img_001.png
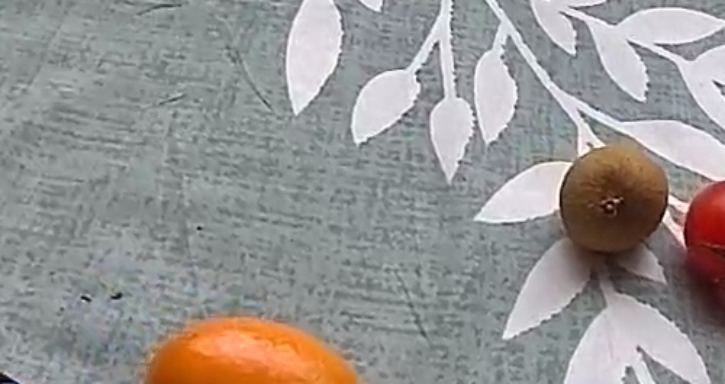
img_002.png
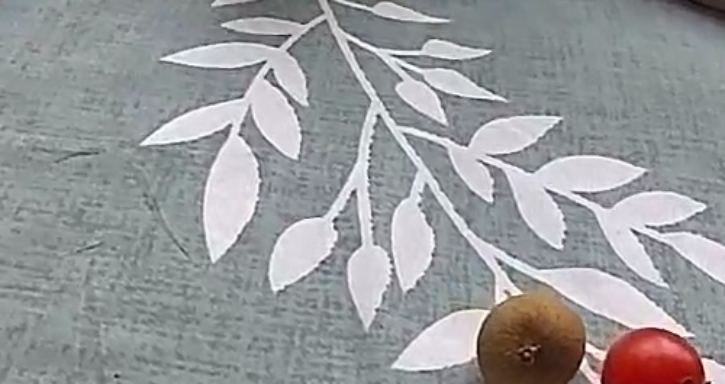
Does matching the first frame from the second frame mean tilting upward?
no
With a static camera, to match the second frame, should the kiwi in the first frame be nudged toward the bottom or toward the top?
toward the bottom
